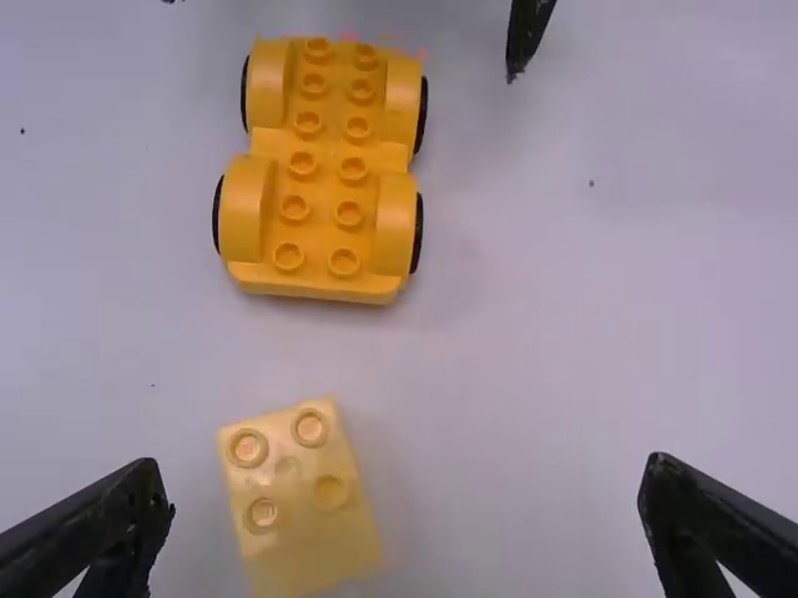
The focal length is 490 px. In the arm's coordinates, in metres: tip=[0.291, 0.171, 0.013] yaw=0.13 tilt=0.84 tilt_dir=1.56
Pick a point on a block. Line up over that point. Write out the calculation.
Block: at (298, 503)
Spot straight below the gripper: (379, 489)
Gap right in the picture: about -0.022 m
Gap up in the picture: about -0.003 m
Picture right, in the arm's axes = (cos(yaw), sin(yaw)) = (cos(0.13), sin(0.13)) = (0.992, 0.130)
Picture up, in the arm's axes = (-sin(yaw), cos(yaw)) = (-0.130, 0.992)
Move = gap right * picture right + gap up * picture up = -0.022 * (0.992, 0.130) + (-0.003) * (-0.130, 0.992) = (-0.021, -0.006) m
New position = tip + move = (0.291, 0.171) + (-0.021, -0.006) = (0.270, 0.165) m
Length of the move = sqrt((-0.021)^2 + (-0.006)^2) = 0.022 m
Lined up before the move (within 0.02 m)? 0.022 >= 0.02, so no
